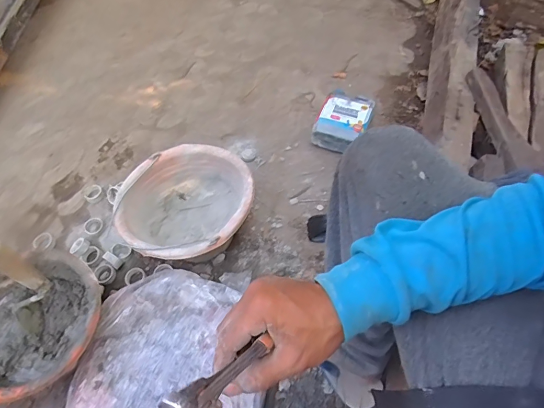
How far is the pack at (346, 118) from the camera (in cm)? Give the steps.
Edge pixels: (351, 96), (332, 151)
Actual size ≈ 14.9 cm
Size in the image = √((351 − 332)² + (151 − 96)²) = 58 px
Focal length ≈ 390 px
Depth = focal length × actual size / size in the image = 390 × 14.9 / 58 = 100.2 cm
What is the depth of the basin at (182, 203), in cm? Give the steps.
Edge pixels: (112, 203), (252, 203)
Actual size ≈ 28.7 cm
Size in the image = 252 − 112 = 140 px
Depth = focal length × actual size / size in the image = 390 × 28.7 / 140 = 80.0 cm
